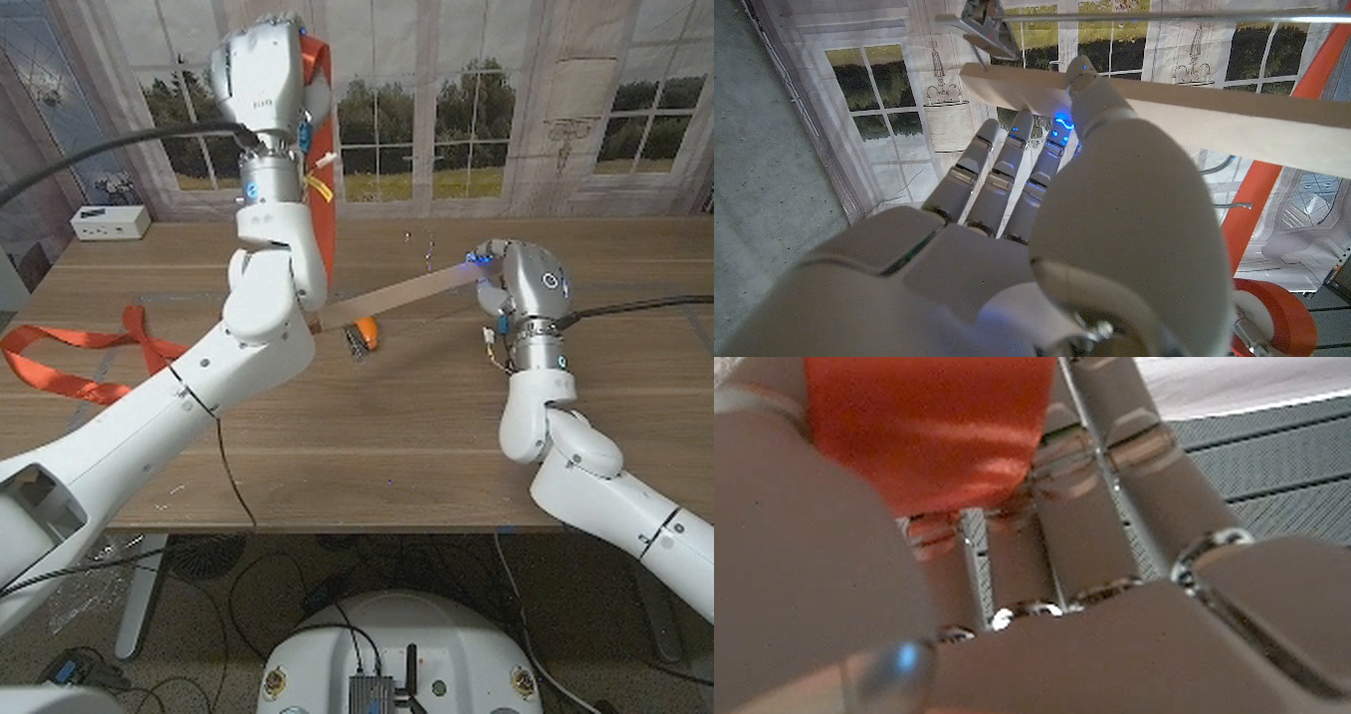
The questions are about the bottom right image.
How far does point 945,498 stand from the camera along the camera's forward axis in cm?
9.2

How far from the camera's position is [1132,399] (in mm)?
112

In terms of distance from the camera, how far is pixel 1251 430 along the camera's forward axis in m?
1.60

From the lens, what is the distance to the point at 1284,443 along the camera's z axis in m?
1.58

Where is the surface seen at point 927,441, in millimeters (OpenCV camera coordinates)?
(-18, -15, 80)

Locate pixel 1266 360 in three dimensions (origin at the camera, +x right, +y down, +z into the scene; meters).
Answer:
(0.260, -0.188, 0.627)

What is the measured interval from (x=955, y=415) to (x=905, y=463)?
11 millimetres

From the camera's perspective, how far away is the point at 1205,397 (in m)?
0.66

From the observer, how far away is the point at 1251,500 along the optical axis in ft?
4.93

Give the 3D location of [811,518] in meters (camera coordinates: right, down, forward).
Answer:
(-0.027, -0.002, 0.054)

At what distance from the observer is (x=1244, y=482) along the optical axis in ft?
5.01

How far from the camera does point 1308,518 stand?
1.48m

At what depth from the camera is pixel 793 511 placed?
0.05 m
